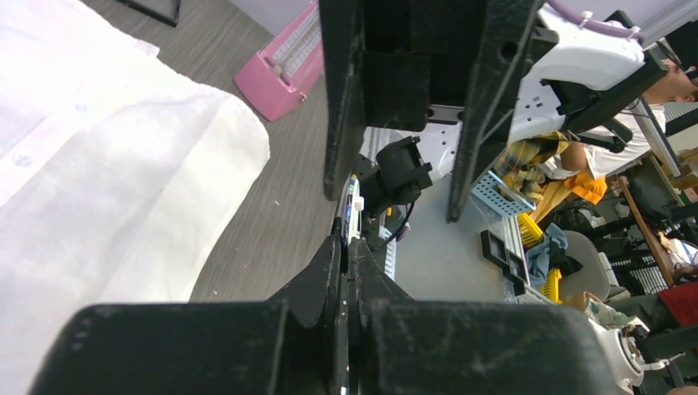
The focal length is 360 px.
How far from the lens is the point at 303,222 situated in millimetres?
535

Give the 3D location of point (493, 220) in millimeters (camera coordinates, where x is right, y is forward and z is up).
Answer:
(378, 940, -61)

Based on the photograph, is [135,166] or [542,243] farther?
[542,243]

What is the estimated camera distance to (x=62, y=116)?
382 mm

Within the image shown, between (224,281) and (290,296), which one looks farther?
(224,281)

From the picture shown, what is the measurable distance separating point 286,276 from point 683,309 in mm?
2683

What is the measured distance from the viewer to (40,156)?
0.351m

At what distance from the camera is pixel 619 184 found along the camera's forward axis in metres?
2.877

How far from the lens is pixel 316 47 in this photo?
52.4cm

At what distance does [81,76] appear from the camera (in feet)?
1.362

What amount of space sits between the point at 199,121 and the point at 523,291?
0.777m

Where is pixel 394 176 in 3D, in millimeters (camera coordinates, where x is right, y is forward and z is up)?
(68, 539, 31)

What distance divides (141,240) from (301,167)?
0.915 ft

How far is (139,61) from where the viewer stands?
475 millimetres

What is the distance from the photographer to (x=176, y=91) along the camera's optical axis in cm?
49.0

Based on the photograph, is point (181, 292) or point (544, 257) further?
point (544, 257)

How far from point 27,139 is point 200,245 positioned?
0.194 metres

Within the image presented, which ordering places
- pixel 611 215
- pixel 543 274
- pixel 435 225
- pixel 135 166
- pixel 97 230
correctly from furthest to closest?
pixel 611 215
pixel 543 274
pixel 435 225
pixel 135 166
pixel 97 230

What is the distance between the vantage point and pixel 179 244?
0.383 metres

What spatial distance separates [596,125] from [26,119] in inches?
26.40

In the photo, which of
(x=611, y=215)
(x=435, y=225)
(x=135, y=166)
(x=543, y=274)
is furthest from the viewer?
(x=611, y=215)

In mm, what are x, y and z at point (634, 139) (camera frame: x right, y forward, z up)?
(1071, 1343, 220)

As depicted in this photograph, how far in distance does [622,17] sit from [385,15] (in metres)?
0.395
